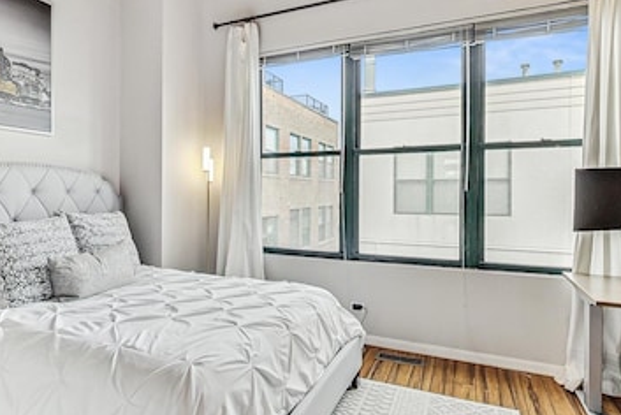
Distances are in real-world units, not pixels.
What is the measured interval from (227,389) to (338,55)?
294 centimetres

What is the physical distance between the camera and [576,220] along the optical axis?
2758 millimetres

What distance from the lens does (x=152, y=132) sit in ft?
11.2

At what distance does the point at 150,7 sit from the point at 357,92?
1.83 meters

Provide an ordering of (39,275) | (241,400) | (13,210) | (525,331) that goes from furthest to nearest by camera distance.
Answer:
(525,331) → (13,210) → (39,275) → (241,400)

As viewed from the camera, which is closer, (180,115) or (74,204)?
(74,204)

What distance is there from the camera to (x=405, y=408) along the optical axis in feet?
8.27

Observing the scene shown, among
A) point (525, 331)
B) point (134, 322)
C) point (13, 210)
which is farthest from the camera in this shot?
point (525, 331)

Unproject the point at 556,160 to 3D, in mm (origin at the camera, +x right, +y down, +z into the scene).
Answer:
(1627, -317, 3149)

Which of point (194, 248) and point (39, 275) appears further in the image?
point (194, 248)

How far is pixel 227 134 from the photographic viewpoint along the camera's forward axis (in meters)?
3.77

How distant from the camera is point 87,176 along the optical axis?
310 centimetres

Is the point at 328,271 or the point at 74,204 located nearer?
the point at 74,204

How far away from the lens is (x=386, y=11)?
3.42m

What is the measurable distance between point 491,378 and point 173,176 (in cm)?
274

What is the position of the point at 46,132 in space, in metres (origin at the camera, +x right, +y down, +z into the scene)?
(-1.88, -0.53, 2.87)

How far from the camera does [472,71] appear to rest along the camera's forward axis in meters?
3.27

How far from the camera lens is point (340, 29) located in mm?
3552

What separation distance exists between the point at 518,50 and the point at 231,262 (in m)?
2.67

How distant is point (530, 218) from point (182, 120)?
278 centimetres

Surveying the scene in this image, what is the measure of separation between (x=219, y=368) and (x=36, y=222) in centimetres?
162

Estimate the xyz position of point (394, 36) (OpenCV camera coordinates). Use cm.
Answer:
(61, -131, 342)

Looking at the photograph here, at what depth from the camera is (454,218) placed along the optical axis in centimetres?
338
